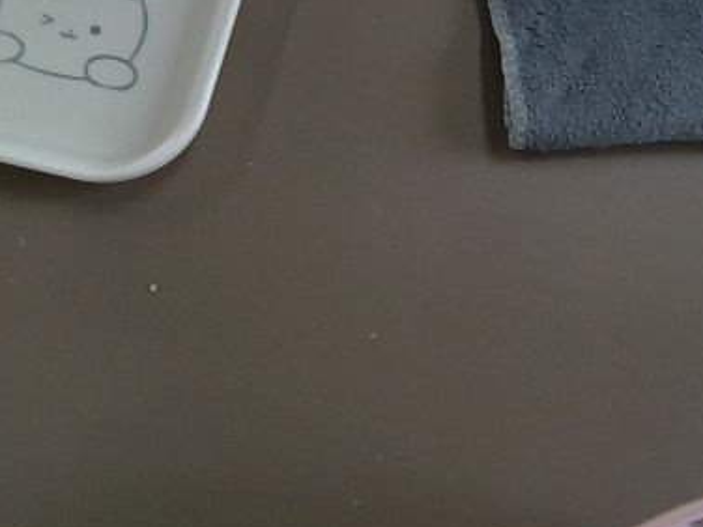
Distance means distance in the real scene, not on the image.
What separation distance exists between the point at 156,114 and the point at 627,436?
0.639ft

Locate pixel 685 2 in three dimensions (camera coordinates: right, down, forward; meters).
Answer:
(0.122, -0.095, 0.302)

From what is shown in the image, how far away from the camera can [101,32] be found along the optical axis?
0.31 metres

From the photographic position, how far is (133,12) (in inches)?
12.37

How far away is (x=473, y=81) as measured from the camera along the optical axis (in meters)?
0.31

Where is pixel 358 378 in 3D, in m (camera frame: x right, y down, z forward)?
(0.002, 0.038, 0.291)

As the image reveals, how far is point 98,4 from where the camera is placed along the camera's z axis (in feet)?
1.03

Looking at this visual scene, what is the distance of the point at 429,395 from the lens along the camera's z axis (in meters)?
0.29

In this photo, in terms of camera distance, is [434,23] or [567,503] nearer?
[567,503]

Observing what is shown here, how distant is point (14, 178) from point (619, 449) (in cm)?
22.4

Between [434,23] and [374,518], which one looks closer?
[374,518]

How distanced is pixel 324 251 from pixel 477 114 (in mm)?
74

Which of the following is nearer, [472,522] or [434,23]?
[472,522]

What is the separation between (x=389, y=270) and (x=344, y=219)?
2.4 cm

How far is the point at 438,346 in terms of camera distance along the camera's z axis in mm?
292

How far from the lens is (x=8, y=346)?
0.29 meters

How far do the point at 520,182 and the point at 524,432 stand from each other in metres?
0.09

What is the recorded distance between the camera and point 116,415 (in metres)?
0.29

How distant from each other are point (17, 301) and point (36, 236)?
22mm

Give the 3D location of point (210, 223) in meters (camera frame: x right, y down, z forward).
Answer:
(-0.048, -0.014, 0.302)

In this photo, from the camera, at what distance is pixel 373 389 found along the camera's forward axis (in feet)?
0.95
